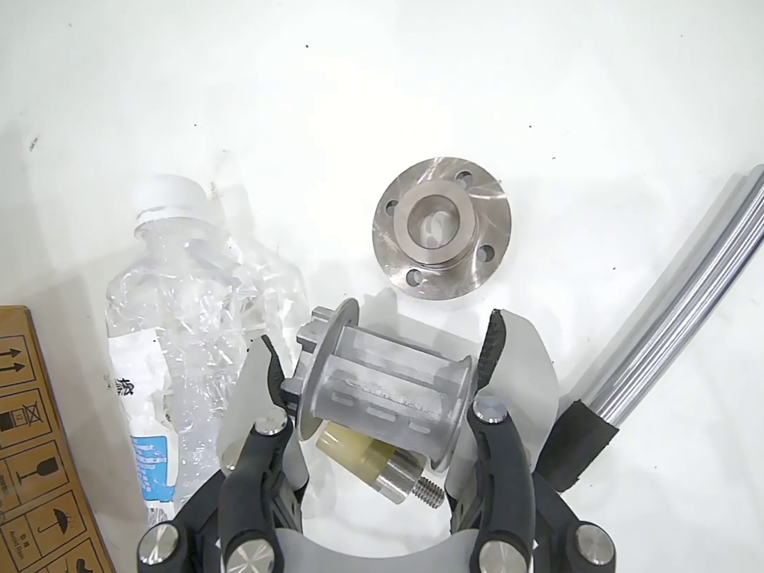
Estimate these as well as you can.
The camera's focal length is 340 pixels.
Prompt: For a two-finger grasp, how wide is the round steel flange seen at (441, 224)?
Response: 5.3 centimeters.

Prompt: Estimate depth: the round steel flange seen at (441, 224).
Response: 12.4 centimeters.

